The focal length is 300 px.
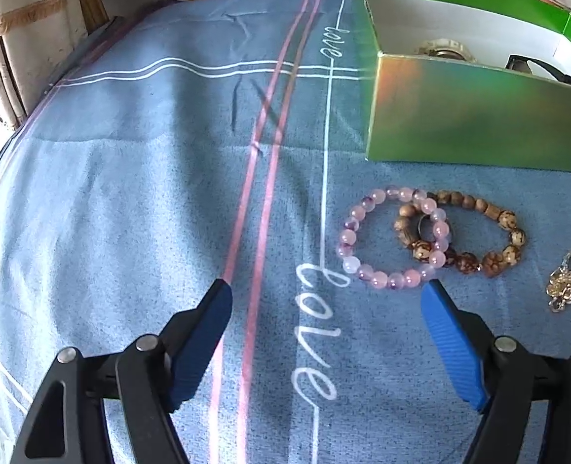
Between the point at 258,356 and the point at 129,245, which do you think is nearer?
the point at 258,356

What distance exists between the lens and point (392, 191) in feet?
0.494

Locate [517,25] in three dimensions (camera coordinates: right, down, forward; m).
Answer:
(0.253, -0.228, 0.204)

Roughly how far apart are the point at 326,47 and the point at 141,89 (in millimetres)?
181

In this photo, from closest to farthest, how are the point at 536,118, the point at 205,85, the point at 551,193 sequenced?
the point at 536,118
the point at 551,193
the point at 205,85

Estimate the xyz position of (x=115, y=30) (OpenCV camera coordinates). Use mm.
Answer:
(-286, -305, 348)

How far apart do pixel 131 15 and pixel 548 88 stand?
1.882ft

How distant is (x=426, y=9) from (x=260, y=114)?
0.707 ft

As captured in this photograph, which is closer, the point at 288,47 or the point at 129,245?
the point at 129,245

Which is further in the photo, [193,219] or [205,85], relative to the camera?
[205,85]

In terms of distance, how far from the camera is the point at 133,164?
0.650 ft

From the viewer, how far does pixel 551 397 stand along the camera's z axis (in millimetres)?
50

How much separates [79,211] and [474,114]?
26.0 centimetres

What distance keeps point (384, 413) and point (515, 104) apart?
0.163 m

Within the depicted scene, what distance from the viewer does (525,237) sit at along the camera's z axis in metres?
0.135

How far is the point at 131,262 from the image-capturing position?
6.36 inches

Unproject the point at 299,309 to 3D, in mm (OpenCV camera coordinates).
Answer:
(6, 36, 138)

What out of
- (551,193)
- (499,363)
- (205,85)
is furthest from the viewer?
(205,85)

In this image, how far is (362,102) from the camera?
18.9 cm

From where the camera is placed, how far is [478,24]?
0.726ft

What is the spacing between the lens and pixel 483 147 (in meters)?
0.146

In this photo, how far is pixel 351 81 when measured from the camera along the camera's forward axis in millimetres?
212

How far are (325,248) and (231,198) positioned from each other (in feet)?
0.201
